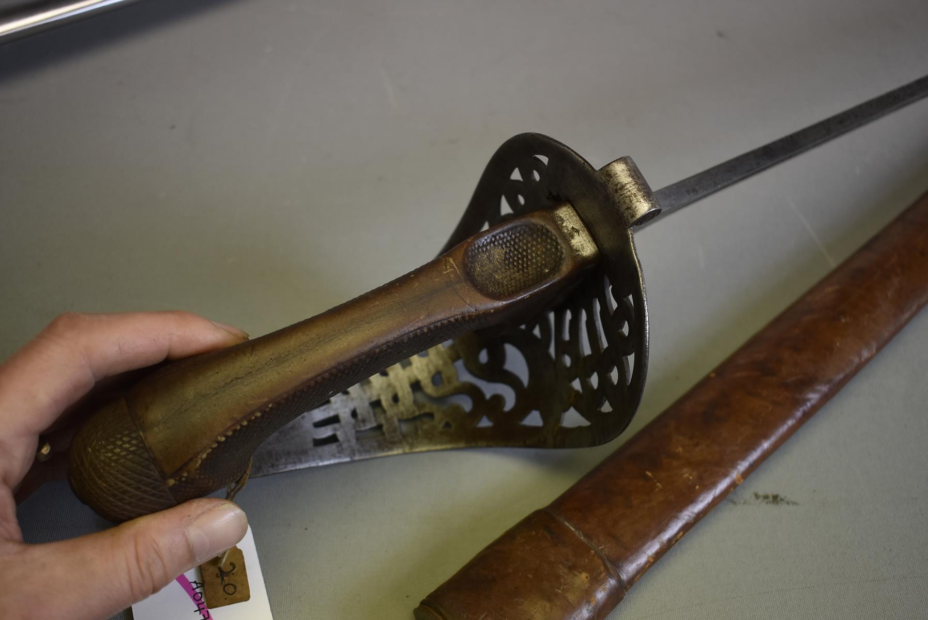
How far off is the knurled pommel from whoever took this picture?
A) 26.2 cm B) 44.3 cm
A)

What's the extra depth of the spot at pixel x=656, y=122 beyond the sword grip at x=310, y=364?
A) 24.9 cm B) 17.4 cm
B)

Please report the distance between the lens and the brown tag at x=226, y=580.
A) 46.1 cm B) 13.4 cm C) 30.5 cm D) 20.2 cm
C)

